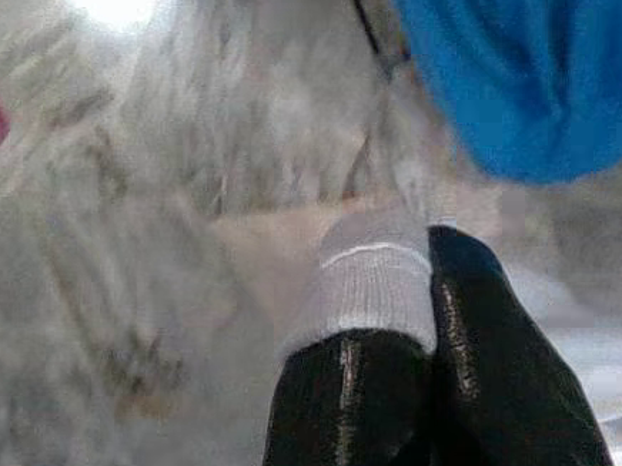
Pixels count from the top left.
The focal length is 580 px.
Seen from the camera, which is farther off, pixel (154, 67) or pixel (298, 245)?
pixel (154, 67)
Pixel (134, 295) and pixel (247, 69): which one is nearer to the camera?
pixel (134, 295)
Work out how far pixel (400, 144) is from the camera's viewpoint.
41.8 inches
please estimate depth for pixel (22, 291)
46.3 inches
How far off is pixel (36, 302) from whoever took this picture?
45.3 inches
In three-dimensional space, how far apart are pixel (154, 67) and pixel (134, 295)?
23.2 inches
